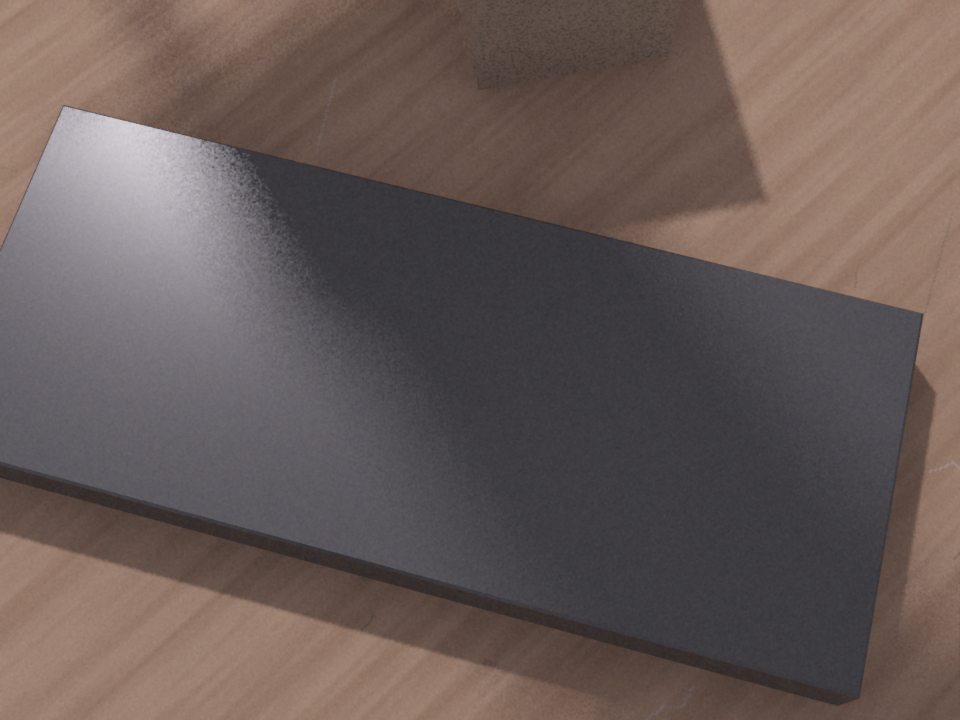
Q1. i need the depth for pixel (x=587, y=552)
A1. Approximately 0.332 meters.

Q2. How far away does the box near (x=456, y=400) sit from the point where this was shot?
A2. I'd estimate 0.346 meters.

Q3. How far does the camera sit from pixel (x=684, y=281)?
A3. Close to 0.357 meters.

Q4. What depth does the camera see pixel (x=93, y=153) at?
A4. Estimated at 0.371 meters.

